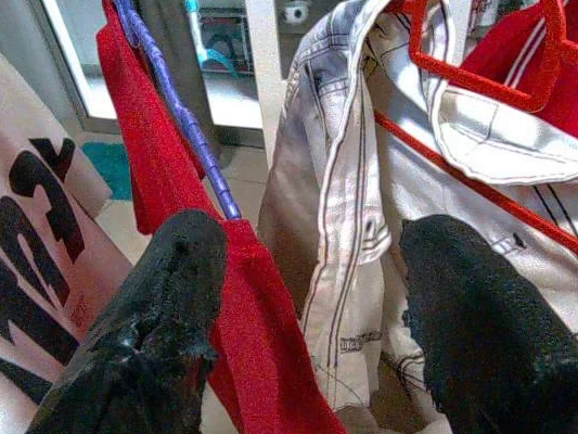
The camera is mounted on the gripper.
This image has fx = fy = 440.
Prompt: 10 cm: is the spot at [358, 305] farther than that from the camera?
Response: yes

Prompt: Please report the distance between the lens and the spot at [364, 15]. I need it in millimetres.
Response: 230 mm from the camera.

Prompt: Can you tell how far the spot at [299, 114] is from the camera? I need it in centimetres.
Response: Estimated at 35.1 cm.

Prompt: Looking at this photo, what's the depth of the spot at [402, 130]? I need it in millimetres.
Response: The depth is 259 mm.

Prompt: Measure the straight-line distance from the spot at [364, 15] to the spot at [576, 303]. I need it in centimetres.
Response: That's roughly 18.1 cm.

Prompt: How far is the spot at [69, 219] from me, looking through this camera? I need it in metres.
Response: Roughly 0.406 m.

